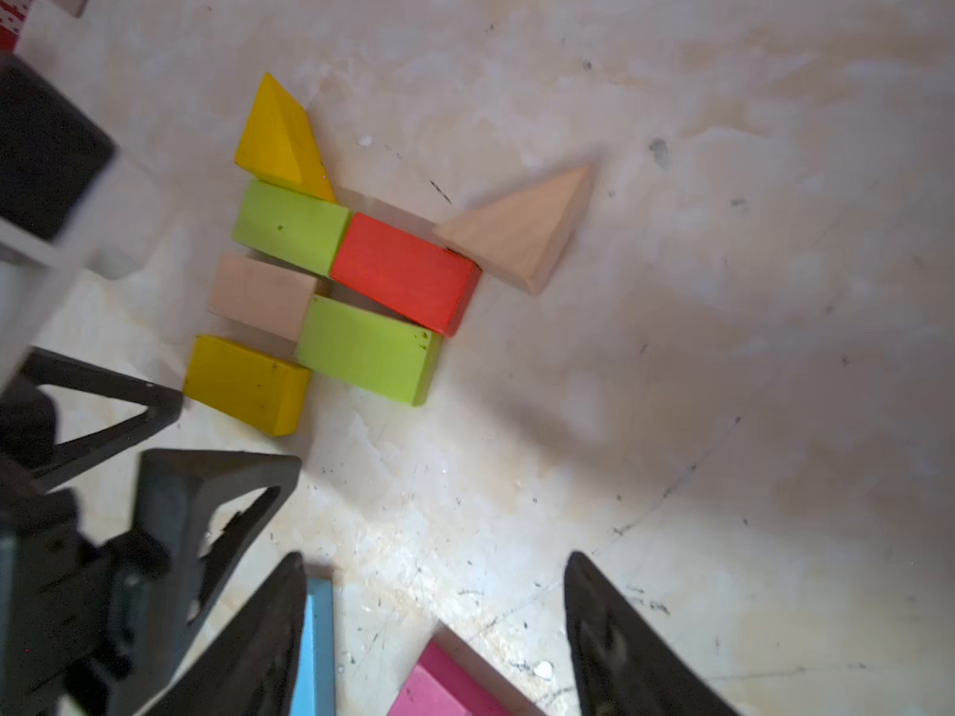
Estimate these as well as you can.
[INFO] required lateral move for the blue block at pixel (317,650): left
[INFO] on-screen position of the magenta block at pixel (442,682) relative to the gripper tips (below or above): below
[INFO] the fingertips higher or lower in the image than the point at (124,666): higher
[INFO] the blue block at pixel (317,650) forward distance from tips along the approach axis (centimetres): 3.6
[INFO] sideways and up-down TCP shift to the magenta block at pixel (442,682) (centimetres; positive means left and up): -0.5, -8.0
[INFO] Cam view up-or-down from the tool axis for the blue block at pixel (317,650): down
